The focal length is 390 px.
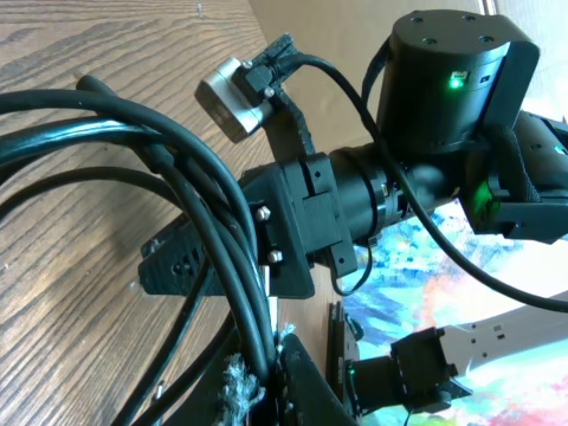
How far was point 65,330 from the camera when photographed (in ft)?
0.632

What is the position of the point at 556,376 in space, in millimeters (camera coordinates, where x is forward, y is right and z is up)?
(1235, 859, -517)

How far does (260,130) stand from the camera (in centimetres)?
60.7

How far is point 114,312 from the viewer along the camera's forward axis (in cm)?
22.6

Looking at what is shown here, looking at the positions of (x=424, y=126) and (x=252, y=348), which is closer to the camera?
(x=252, y=348)

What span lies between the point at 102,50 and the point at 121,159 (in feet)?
0.307

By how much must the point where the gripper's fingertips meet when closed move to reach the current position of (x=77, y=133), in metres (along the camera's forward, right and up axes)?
(-0.023, -0.035, 0.049)

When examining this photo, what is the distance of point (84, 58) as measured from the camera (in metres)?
0.271

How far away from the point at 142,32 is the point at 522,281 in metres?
1.109

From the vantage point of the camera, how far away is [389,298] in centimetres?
117.6

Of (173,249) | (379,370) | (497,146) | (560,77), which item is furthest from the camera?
(560,77)

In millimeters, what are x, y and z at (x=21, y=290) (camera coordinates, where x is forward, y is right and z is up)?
(177, -125, -37)

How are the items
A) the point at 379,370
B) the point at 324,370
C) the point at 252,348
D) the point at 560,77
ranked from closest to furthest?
the point at 252,348 < the point at 379,370 < the point at 324,370 < the point at 560,77

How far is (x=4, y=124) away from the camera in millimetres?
189

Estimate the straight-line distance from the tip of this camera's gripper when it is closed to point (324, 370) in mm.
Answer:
488

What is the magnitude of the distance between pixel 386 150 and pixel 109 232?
0.592 ft

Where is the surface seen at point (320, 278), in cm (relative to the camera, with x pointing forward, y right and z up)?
(65.4, 6.0, -11.1)

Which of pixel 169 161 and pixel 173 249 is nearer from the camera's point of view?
pixel 169 161

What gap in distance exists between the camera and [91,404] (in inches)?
7.62

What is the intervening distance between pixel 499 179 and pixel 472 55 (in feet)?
0.272

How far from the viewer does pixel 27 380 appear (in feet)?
0.549

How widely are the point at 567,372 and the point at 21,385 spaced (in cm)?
151.2

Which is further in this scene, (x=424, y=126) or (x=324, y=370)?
(x=324, y=370)

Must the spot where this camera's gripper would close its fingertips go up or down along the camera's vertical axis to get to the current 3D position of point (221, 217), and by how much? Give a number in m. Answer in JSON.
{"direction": "up", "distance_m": 0.033}

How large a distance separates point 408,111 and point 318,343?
0.411 m

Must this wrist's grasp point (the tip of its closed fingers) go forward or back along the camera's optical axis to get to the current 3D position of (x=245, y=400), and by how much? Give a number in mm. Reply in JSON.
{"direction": "back", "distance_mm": 22}

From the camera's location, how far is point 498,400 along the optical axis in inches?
51.13
